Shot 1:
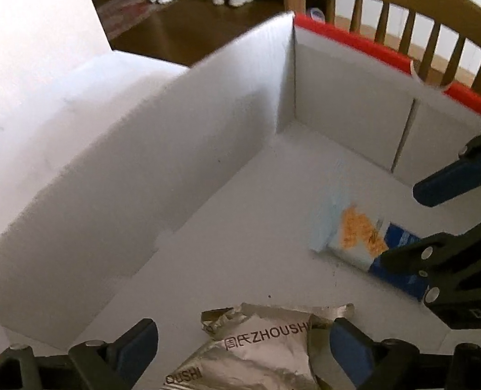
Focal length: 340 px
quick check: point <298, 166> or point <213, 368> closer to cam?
point <213, 368>
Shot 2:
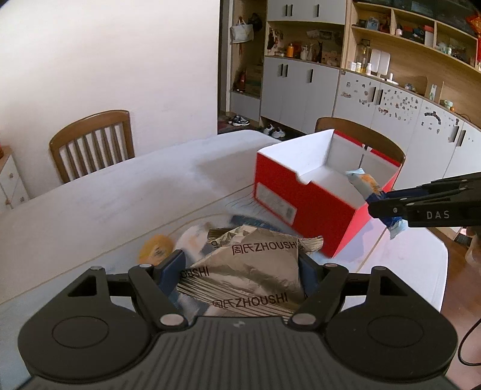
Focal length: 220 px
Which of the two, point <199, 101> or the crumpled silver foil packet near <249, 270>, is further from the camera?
point <199, 101>
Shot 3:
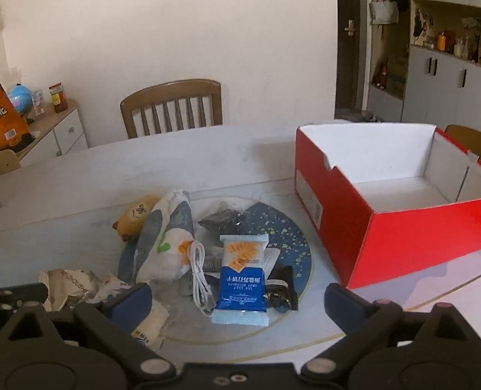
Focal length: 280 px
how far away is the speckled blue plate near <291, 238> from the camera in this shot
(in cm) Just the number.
35.6
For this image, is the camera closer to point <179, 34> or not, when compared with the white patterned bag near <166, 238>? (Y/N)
N.
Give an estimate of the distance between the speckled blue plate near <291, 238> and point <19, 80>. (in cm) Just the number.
146.9
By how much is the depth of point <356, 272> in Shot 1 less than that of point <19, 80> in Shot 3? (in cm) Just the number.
75.9
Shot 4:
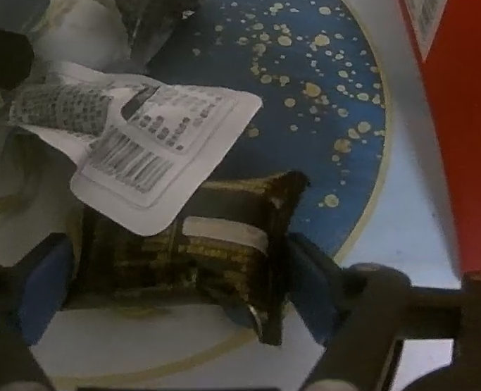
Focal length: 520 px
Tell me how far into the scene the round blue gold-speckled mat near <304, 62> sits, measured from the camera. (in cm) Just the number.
21.5
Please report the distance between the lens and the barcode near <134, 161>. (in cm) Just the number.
15.6
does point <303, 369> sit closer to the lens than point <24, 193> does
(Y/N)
Y.
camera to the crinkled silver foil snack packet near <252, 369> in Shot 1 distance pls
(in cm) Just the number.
15.0
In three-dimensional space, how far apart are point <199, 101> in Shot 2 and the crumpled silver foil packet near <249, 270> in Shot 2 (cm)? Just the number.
136.4
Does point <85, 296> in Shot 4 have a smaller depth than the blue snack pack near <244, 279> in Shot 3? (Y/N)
Y.
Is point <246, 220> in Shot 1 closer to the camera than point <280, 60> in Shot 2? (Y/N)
Y.
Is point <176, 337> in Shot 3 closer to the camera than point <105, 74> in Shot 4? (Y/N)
N.
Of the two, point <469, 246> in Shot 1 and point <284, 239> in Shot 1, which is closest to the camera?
point <469, 246> in Shot 1
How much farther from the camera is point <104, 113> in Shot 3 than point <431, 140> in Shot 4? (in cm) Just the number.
100.6
